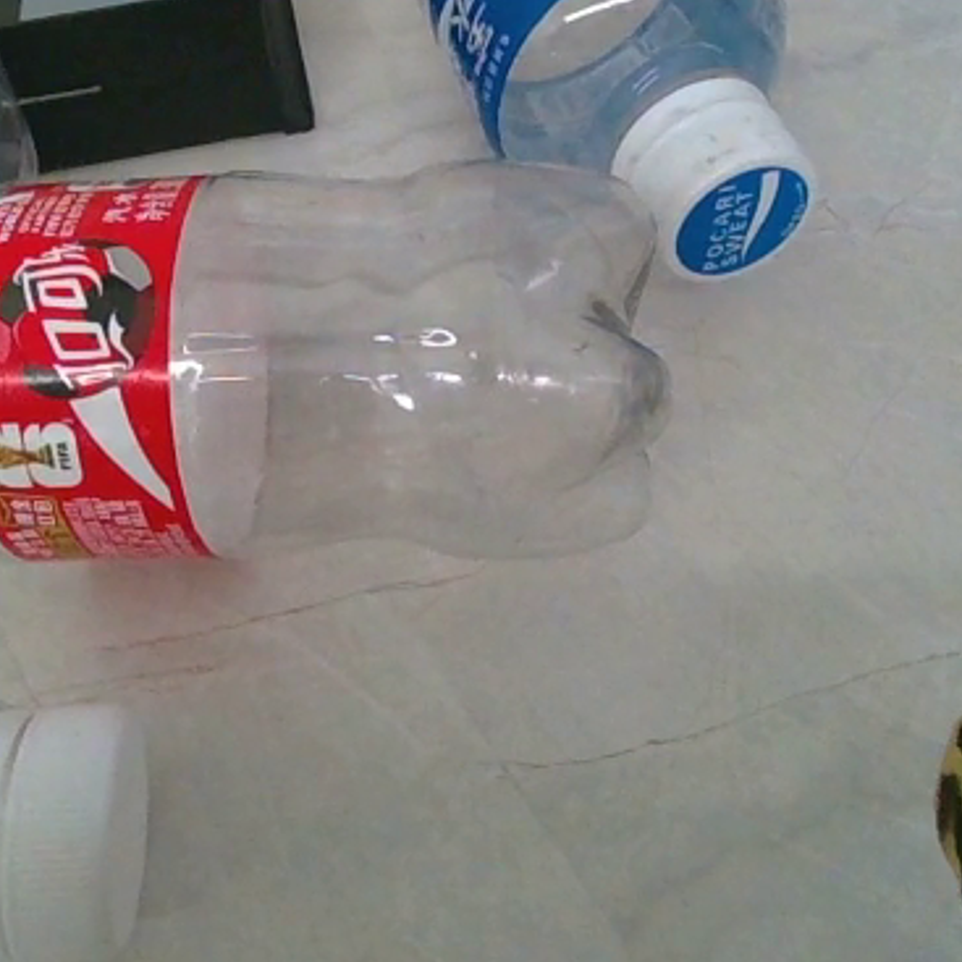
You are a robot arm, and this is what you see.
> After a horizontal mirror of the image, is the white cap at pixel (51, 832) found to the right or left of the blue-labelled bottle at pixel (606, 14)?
right
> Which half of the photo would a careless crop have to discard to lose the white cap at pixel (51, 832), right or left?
left
